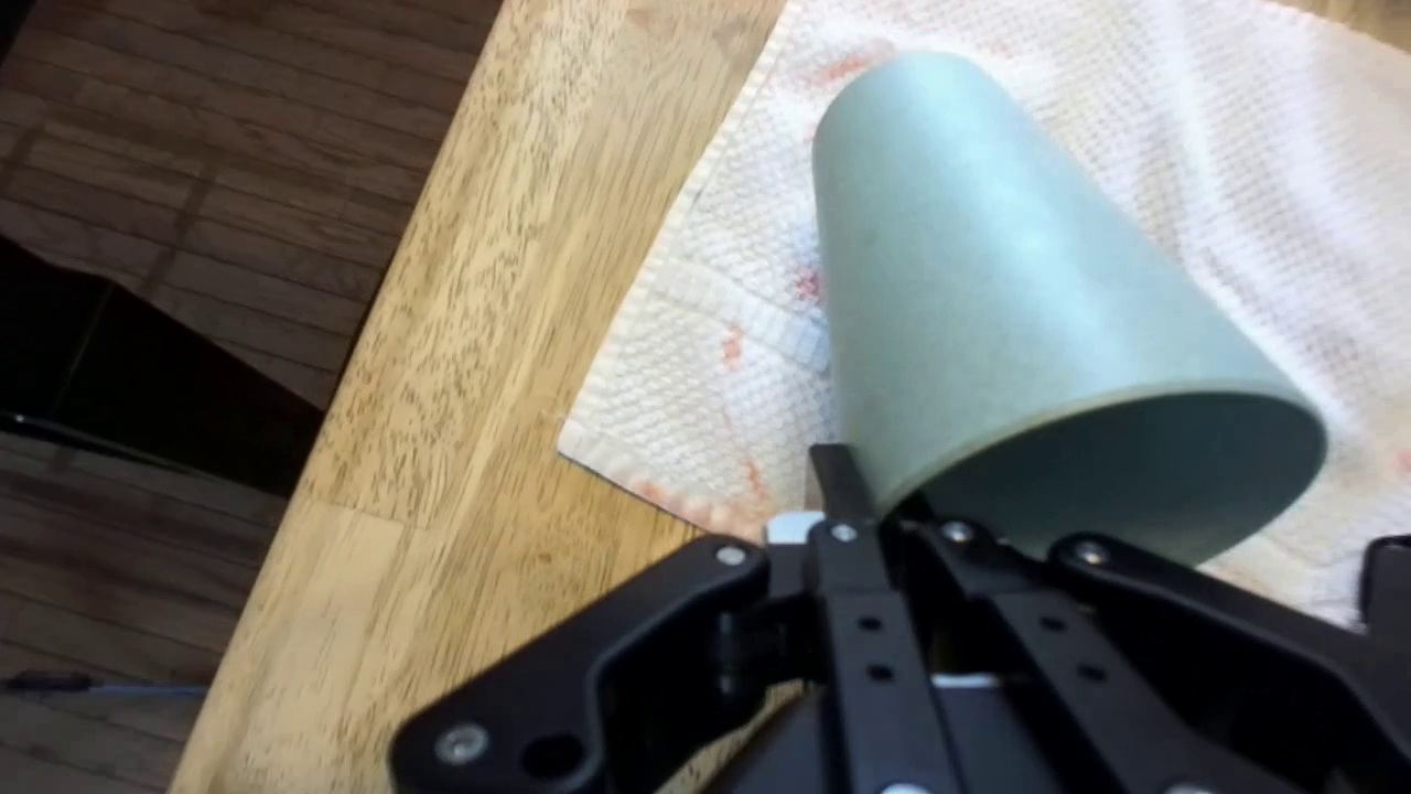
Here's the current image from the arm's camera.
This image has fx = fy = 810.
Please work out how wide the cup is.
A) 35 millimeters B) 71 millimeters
B
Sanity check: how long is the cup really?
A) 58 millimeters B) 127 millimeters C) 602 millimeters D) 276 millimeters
B
